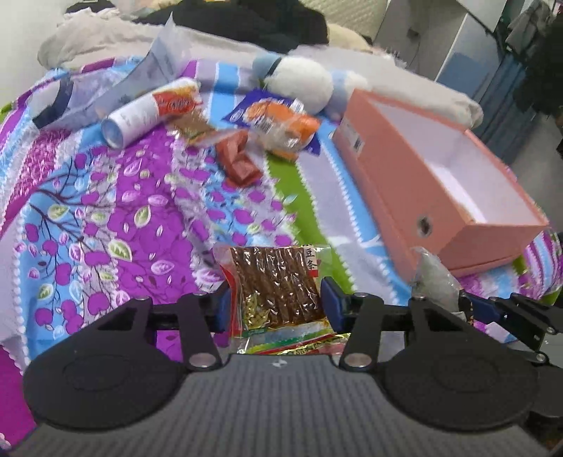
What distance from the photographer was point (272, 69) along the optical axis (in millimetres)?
472

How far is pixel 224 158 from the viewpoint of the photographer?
0.344m

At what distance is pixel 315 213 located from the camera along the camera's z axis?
331mm

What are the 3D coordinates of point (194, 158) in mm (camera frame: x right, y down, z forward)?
(-124, -90, 357)

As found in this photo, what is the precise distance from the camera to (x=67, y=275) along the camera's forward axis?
0.617ft

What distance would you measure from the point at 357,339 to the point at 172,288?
0.644 feet

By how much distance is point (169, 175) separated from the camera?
0.935 feet

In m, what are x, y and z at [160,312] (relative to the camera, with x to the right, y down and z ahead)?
(-0.044, 0.033, 0.085)

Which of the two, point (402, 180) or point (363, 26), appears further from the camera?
point (363, 26)

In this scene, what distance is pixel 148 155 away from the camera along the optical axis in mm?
316

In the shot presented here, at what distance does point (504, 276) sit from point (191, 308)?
50.8 centimetres

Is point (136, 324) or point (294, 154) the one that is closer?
point (136, 324)

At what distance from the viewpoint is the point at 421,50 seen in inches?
65.14

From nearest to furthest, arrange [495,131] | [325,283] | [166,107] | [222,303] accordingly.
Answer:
[222,303]
[325,283]
[166,107]
[495,131]

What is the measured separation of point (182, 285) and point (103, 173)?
18.7 centimetres

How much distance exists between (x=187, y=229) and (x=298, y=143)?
0.731 feet

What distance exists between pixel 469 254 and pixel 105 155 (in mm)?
502

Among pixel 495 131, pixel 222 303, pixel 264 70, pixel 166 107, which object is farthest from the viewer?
pixel 495 131

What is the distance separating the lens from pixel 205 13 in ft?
1.827

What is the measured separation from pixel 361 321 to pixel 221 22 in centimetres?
80.0

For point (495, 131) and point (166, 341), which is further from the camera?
point (495, 131)

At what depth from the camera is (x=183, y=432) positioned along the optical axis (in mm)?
35

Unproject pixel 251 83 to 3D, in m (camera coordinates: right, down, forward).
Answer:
(-0.063, -0.296, 0.511)
